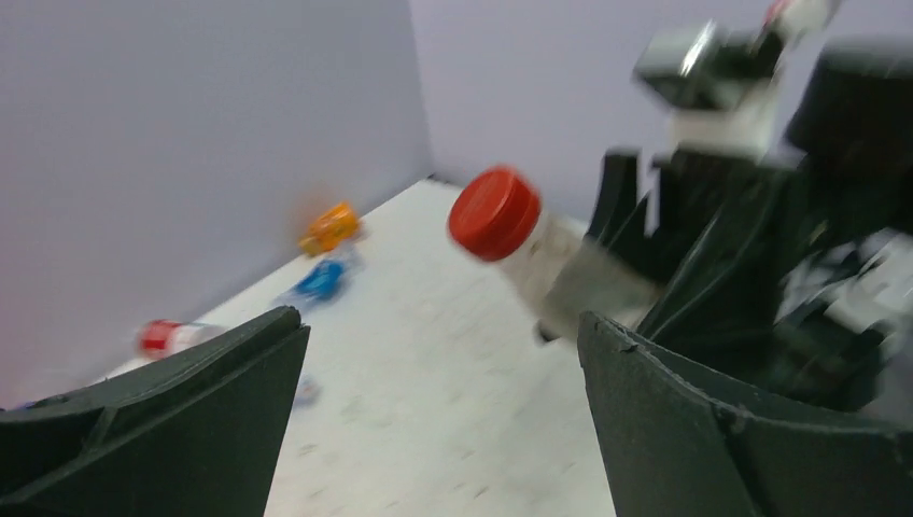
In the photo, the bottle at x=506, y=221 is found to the right of the gripper.
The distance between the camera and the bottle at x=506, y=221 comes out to 19.4 centimeters.
